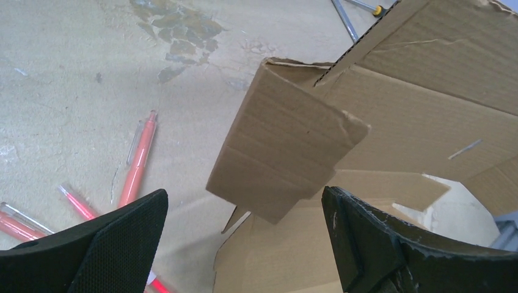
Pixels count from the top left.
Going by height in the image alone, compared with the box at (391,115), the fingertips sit lower.
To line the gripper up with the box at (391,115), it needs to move 8.8 cm right.
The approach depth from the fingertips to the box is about 4.3 cm.
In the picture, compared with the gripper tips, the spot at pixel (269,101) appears higher.
